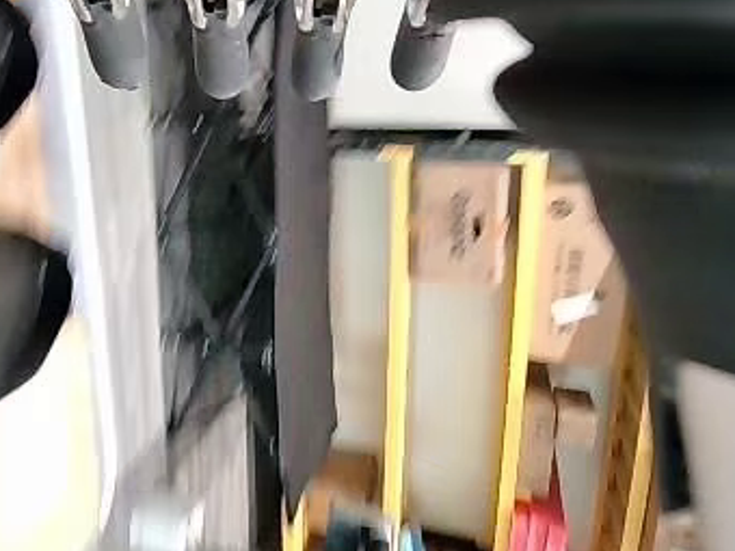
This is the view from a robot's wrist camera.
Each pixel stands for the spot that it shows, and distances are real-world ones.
Distance, pixel (513, 98) to pixel (608, 171)?
1.3 centimetres.
Which is the more faraway one, pixel (608, 171) or pixel (5, 333)?
Pixel (5, 333).
How far away from the viewer does pixel (625, 249) sit?
7.1 centimetres.
